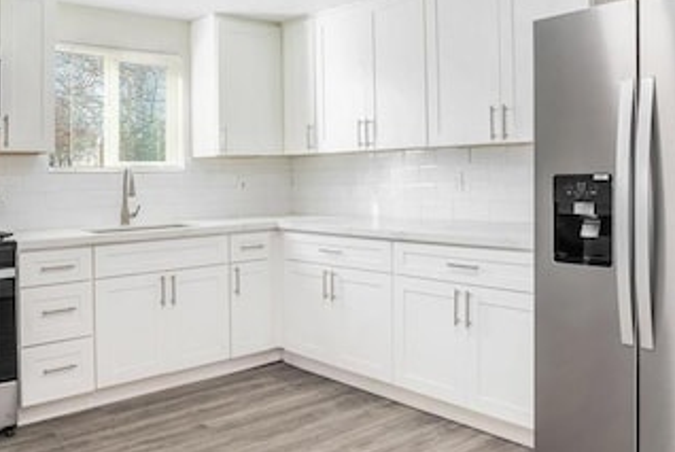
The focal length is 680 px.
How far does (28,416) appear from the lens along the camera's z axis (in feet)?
11.4

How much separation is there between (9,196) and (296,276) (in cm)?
178

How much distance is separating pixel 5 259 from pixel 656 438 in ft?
9.45

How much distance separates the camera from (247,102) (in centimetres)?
467

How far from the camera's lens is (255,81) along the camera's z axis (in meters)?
4.71

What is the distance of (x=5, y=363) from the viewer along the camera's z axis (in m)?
3.29

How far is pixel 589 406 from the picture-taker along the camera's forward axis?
8.48 feet

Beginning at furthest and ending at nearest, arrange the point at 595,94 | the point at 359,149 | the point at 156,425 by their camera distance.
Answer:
the point at 359,149 → the point at 156,425 → the point at 595,94

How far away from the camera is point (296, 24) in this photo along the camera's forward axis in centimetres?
472

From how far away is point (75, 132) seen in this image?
4215 millimetres

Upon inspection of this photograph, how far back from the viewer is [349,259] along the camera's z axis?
392 centimetres

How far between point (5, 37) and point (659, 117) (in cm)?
324

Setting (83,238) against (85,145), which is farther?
(85,145)

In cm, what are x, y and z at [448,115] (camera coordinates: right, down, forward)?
(60, -61, 369)

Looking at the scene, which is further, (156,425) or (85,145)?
(85,145)

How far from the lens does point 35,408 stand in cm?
347

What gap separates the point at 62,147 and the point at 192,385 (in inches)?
65.7

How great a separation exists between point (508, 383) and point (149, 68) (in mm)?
3096

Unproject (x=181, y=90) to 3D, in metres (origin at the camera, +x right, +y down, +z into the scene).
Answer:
(-1.11, -0.97, 4.69)

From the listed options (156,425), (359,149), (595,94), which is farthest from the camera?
(359,149)

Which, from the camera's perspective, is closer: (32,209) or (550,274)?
(550,274)

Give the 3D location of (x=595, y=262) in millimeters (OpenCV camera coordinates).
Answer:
(924, 121, 2525)

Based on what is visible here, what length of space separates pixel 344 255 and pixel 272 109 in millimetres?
1420
